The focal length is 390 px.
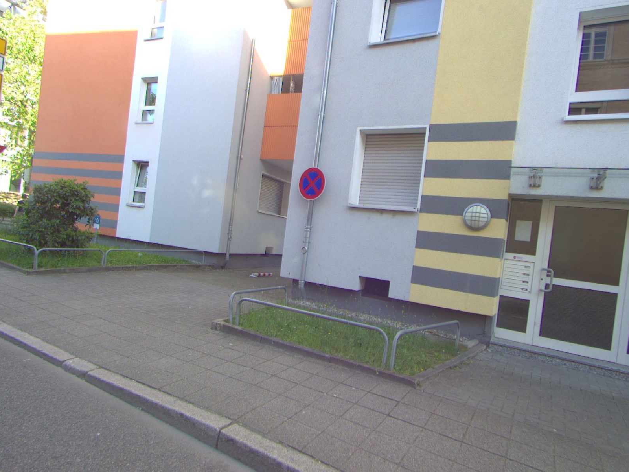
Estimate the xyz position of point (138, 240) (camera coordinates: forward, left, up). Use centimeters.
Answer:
(1334, 606, -15)

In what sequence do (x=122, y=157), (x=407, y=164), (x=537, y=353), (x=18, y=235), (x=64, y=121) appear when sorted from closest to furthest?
(x=537, y=353) → (x=407, y=164) → (x=18, y=235) → (x=122, y=157) → (x=64, y=121)

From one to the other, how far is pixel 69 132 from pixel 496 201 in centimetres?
1575

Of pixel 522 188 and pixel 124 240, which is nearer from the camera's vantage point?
pixel 522 188

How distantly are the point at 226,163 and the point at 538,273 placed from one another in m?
8.97

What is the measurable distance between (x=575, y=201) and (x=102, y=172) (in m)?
14.5

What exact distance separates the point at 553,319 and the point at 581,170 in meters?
2.09

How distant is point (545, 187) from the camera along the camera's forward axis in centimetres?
550

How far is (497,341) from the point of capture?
582cm

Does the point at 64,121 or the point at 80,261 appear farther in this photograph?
the point at 64,121

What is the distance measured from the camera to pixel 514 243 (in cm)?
600

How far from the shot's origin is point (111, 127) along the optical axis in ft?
46.3

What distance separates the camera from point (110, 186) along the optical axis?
14.0m

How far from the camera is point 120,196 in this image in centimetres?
1374

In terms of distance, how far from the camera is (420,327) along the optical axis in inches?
249

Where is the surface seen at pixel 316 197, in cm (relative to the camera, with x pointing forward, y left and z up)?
(707, -3, 67)

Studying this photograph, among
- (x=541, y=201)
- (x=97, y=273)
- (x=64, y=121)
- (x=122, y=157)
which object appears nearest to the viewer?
(x=541, y=201)

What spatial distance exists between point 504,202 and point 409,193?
1571 millimetres

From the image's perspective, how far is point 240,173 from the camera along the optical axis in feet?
40.8

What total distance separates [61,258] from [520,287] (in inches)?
377

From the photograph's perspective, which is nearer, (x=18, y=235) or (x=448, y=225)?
(x=448, y=225)

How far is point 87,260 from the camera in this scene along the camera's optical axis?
30.6 ft

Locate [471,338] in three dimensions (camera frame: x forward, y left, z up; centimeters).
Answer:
(594, -242, -152)
